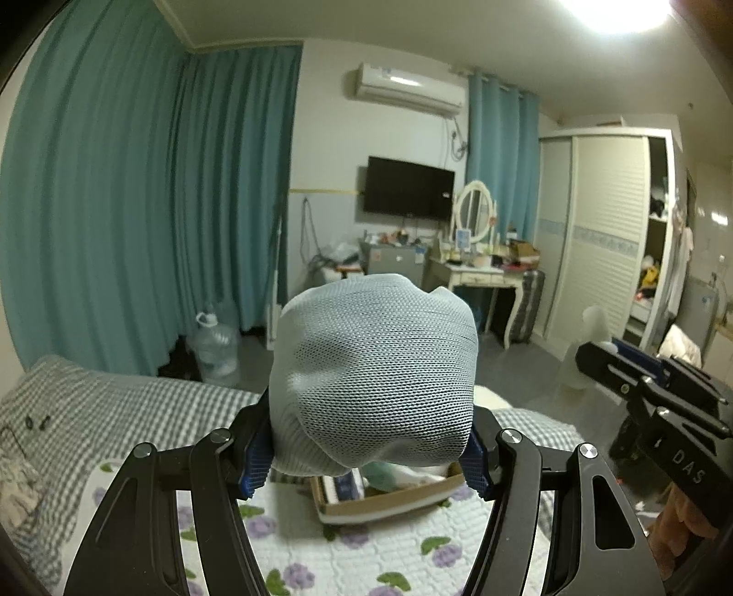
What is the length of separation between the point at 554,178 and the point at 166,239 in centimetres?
340.6

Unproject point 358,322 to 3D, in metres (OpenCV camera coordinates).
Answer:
(-0.002, 0.004, 0.089)

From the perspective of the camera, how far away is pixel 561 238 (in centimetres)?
210.0

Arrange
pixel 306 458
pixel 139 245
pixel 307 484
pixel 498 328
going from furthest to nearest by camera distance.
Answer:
pixel 498 328 > pixel 139 245 > pixel 307 484 > pixel 306 458

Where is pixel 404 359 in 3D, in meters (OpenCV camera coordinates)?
(0.012, 0.015, 0.082)

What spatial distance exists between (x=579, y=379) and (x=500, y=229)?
2.60 metres

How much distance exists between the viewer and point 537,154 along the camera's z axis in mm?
2147

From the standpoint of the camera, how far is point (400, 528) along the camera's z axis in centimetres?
34.5

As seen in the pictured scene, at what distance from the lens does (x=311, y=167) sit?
75.70 inches

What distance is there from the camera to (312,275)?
2.16m

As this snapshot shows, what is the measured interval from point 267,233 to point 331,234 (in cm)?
50.9

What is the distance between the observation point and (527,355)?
2220 millimetres

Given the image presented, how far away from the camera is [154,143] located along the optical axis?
1.24 metres

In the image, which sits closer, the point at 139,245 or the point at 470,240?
the point at 139,245

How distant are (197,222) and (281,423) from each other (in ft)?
7.51

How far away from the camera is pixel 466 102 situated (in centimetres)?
193.5

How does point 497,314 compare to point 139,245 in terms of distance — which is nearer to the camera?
point 139,245

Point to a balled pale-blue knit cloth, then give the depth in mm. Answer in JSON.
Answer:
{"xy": [374, 372], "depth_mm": 78}
